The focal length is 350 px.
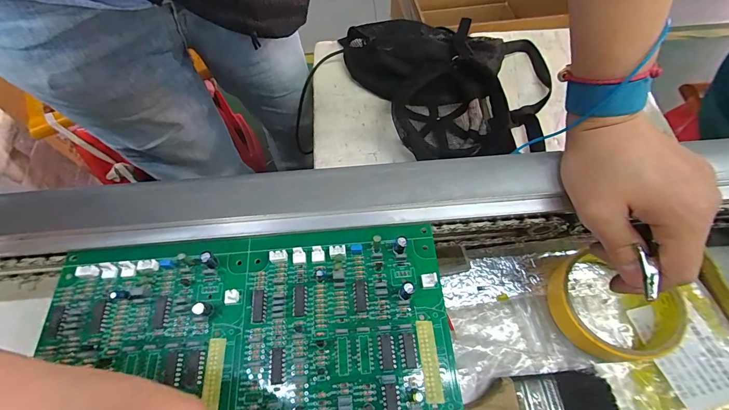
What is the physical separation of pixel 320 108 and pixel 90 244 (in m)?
0.42

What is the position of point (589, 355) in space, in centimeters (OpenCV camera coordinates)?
(17.9, 12.0, 27.5)

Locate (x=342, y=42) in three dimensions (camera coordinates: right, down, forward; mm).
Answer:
(-40, -305, 649)

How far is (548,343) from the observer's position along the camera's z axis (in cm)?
28.1

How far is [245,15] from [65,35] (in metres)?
0.17

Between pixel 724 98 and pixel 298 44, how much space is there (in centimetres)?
70.7

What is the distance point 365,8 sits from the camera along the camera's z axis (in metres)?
1.90

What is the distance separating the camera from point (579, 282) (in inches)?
11.99

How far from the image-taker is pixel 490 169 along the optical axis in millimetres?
244

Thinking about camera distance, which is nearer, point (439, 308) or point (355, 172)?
point (439, 308)

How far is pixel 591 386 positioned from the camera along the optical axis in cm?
25.4

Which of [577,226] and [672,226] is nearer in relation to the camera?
[672,226]

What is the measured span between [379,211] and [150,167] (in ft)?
1.63

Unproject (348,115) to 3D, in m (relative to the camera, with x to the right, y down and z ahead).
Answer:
(-0.028, -0.151, 0.585)

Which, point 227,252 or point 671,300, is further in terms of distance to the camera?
point 671,300

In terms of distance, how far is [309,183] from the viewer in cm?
24.0

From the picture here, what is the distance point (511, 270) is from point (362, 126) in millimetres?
351

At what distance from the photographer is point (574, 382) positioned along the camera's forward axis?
255mm

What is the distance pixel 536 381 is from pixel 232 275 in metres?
0.23

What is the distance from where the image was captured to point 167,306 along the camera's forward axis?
21.4 centimetres

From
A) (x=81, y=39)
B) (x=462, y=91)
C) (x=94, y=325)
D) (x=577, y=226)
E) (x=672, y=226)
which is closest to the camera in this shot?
(x=672, y=226)

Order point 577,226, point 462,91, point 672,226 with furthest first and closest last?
1. point 462,91
2. point 577,226
3. point 672,226

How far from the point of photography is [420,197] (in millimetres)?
235
